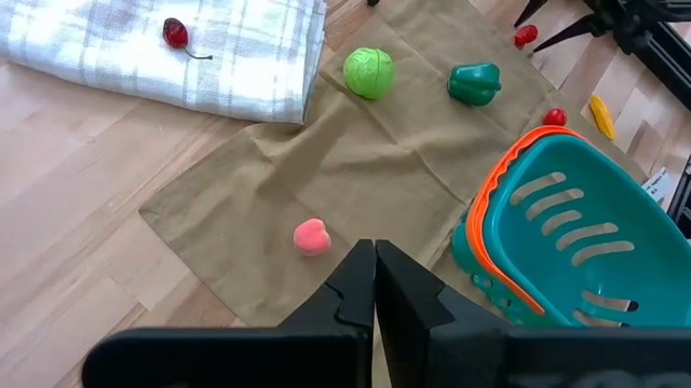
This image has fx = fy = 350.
Distance from the jaw tips to the red cherry near x=176, y=39 along the approach axis in cm?
Answer: 22.8 cm.
I'm teleoperating. How do I nudge the gripper in its own frame to get to the white checked cloth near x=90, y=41 in cm?
Answer: Left 22.0 cm, then up 7.8 cm, then forward 20.9 cm.
Shift the hand to face the red cherry near x=176, y=39: how much over and up or down in cm?
Answer: Left 15.8 cm, then up 8.1 cm.
